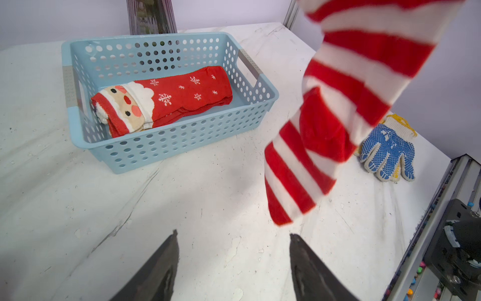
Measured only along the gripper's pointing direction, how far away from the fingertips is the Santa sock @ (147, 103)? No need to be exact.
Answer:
22 cm
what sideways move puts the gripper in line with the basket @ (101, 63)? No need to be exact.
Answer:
left 24 cm
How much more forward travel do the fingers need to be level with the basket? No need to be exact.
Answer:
27 cm
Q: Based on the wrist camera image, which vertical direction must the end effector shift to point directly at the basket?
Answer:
up
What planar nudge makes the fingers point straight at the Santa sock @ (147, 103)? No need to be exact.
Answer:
left 15 cm; up 2 cm
